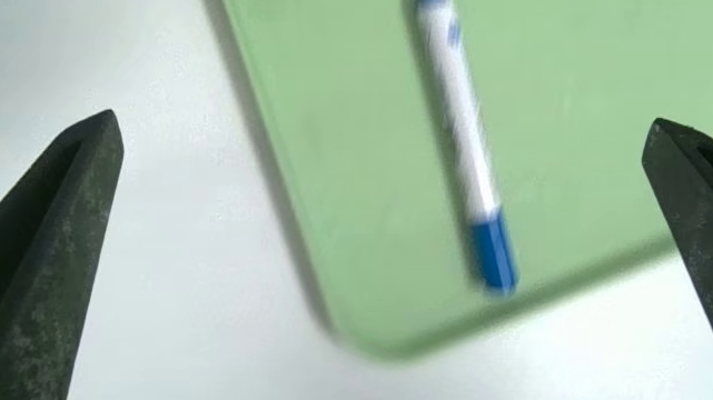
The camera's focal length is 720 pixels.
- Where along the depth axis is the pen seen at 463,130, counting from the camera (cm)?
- 32.5 centimetres
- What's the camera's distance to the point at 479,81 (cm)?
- 33.9 centimetres
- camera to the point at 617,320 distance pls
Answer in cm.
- 37.2 centimetres
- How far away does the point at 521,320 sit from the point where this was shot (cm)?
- 35.9 centimetres
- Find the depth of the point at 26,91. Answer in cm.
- 29.9 centimetres
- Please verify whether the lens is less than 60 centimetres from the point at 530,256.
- yes
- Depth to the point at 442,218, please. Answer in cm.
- 34.3 centimetres
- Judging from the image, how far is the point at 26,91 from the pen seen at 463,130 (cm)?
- 19.2 centimetres
